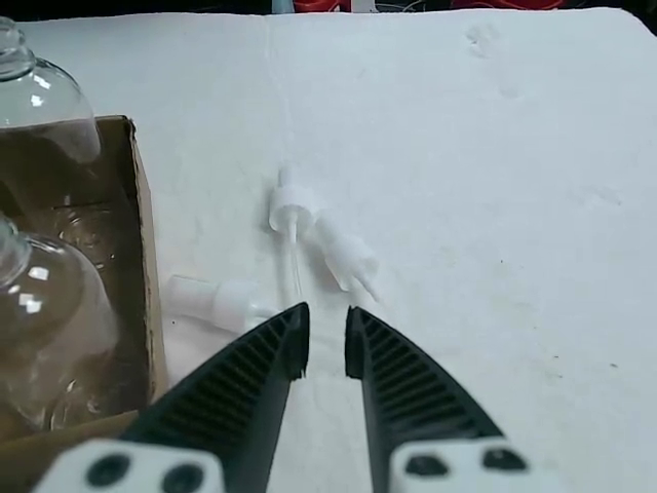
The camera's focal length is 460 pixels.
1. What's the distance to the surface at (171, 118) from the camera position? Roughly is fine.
about 31 cm
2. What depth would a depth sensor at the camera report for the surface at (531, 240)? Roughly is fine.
about 28 cm
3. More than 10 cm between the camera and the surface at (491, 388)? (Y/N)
Y
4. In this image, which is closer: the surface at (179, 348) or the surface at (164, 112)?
the surface at (179, 348)
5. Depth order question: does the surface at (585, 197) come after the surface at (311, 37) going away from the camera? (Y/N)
N
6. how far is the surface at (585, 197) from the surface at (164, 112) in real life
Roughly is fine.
about 29 cm
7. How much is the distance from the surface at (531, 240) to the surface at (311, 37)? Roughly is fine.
about 25 cm
